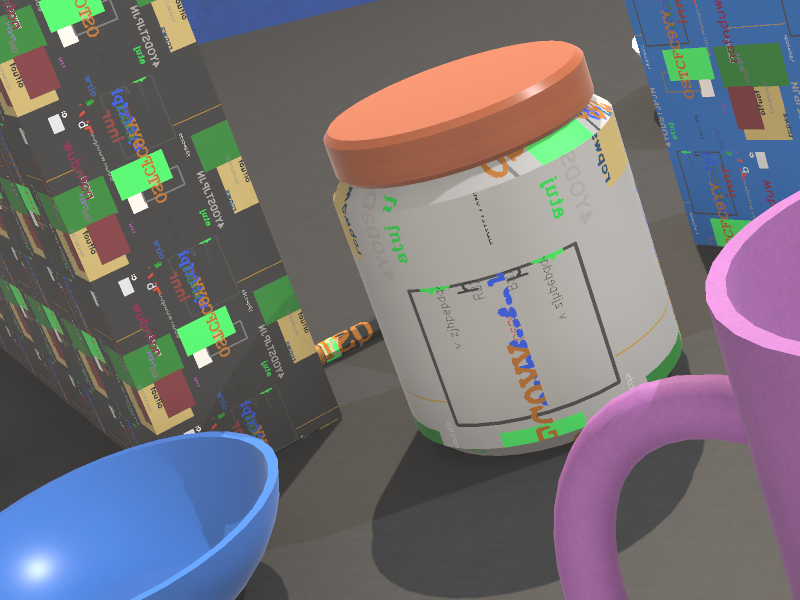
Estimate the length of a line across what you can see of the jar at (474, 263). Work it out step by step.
Actual size ≈ 8.5 cm
Endpoints: (369, 299), (642, 208)
Size in the image = √((642 − 369)² + (299 − 208)²) = 288 px
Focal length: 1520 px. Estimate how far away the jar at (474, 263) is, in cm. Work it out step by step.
Depth = focal length × actual size / size in the image = 1520 × 8.5 / 288 = 44.9 cm
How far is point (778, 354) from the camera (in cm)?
19.5
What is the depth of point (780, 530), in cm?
21.9
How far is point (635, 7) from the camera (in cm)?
52.2
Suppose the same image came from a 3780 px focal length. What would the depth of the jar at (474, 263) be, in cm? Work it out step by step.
Depth = focal length × actual size / size in the image = 3780 × 8.5 / 288 = 111.6 cm
